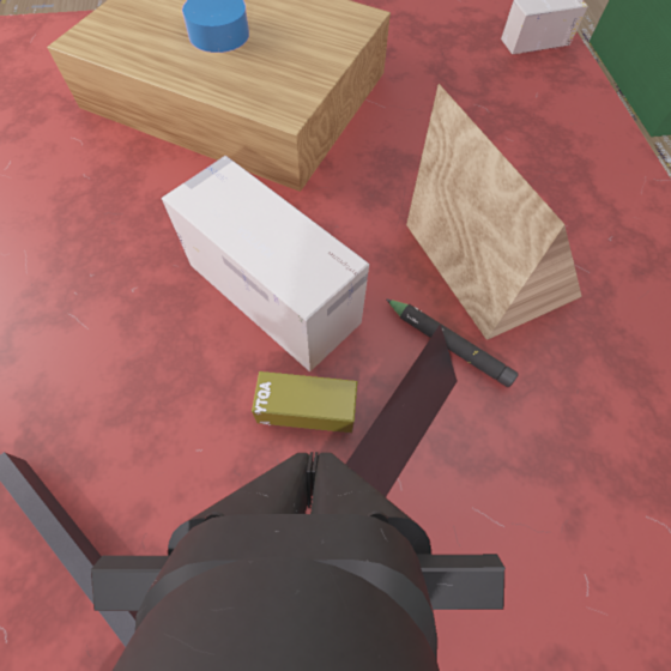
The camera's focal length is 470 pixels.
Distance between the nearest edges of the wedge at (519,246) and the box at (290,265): 6.3 cm
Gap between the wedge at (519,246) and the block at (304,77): 7.9 cm
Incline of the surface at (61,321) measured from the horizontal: 0 deg
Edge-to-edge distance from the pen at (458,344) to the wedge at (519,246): 1.1 cm
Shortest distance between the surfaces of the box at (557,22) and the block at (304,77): 11.7 cm
